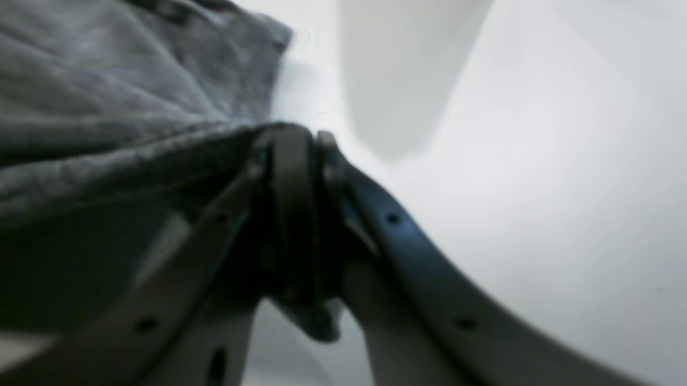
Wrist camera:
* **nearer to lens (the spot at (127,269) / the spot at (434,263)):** The spot at (434,263)
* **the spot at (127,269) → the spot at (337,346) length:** 11.4 centimetres
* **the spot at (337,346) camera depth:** 21.4 centimetres
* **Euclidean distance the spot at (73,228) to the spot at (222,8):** 14.0 centimetres
